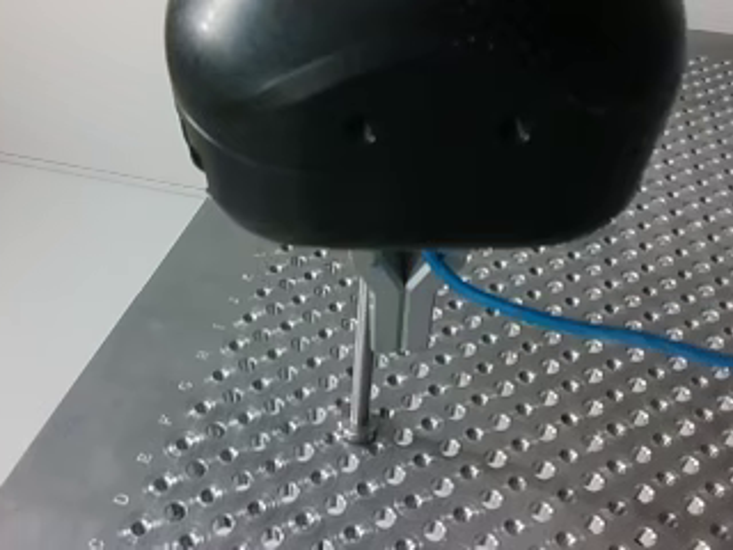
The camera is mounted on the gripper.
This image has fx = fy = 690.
What depth would a depth sensor at the camera report for the thin post located at (x=363, y=367)?
27.9 centimeters
Guess how far point (x=8, y=257) is from the lens.
143.4 centimeters
Range to point (x=686, y=214)?
44.7 centimeters
Guess how far point (x=347, y=438) is from the lens.
30.4 centimeters
what's the real distance point (x=74, y=145) to the thin post located at (x=363, y=367)
151.6 centimeters
I'd like to know which is nearer the camera: point (x=704, y=248) or point (x=74, y=145).
Point (x=704, y=248)
Where along the depth axis is point (x=85, y=250), counting from the camera?
146.1 centimeters
From this vantage point, how far off is point (x=608, y=489)?
29.3 centimeters
